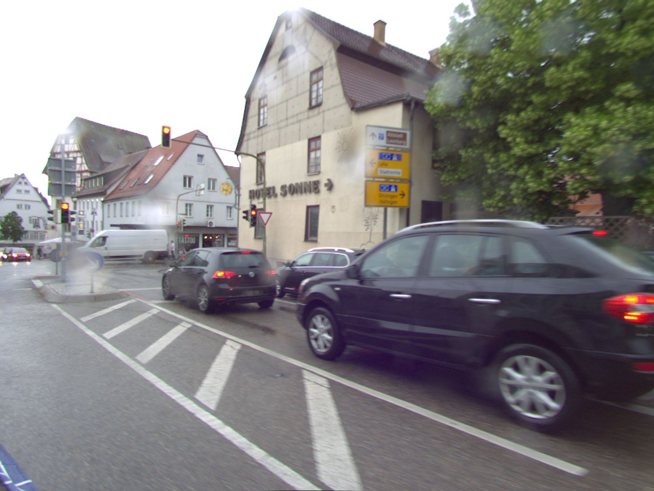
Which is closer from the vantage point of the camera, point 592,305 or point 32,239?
point 592,305

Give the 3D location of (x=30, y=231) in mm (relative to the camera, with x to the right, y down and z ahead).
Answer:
(-57179, -2568, 76766)

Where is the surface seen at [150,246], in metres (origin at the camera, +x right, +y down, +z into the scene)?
(-13.34, 0.07, 30.33)

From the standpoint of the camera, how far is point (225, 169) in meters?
41.6

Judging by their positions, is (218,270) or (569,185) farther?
(569,185)

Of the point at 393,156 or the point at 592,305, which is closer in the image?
the point at 592,305

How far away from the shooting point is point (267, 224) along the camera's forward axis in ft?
68.9

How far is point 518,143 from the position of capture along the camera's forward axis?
10580 millimetres

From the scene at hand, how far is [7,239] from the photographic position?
6854cm

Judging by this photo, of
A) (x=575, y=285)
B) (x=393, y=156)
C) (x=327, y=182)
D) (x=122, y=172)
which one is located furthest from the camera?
(x=122, y=172)

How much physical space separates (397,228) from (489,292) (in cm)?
140

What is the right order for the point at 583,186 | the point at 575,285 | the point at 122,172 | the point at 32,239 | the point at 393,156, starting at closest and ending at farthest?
the point at 575,285 < the point at 583,186 < the point at 393,156 < the point at 122,172 < the point at 32,239

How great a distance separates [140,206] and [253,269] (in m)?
32.9

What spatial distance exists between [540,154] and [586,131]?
6.31 feet

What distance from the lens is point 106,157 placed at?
65.5 m

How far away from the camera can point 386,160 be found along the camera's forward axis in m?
13.8

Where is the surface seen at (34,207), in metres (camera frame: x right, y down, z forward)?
(-56.76, -7.16, 77.08)

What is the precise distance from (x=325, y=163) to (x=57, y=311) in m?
11.9

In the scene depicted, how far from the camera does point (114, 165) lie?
183 ft

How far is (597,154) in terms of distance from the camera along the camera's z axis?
945cm

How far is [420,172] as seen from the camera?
14078 mm

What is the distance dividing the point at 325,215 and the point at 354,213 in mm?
1939

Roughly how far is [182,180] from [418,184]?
95.9 feet
